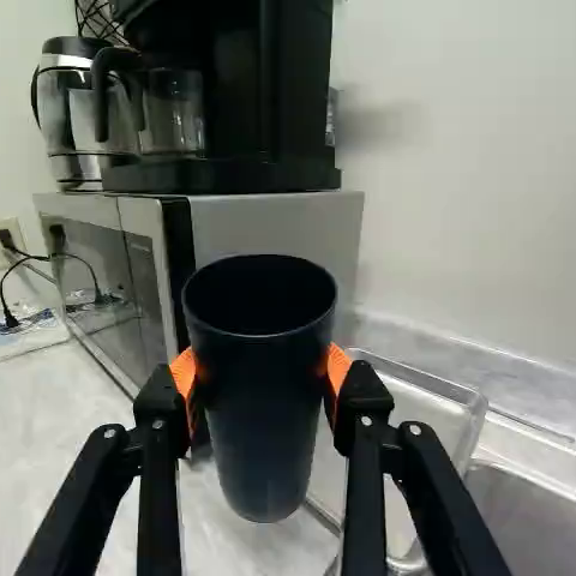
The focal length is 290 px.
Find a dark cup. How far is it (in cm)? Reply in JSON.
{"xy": [261, 438], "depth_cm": 14.1}
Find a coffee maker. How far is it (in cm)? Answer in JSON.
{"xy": [226, 97], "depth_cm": 36.5}
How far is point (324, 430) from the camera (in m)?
0.414
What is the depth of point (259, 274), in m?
0.180
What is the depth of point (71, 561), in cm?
8.4
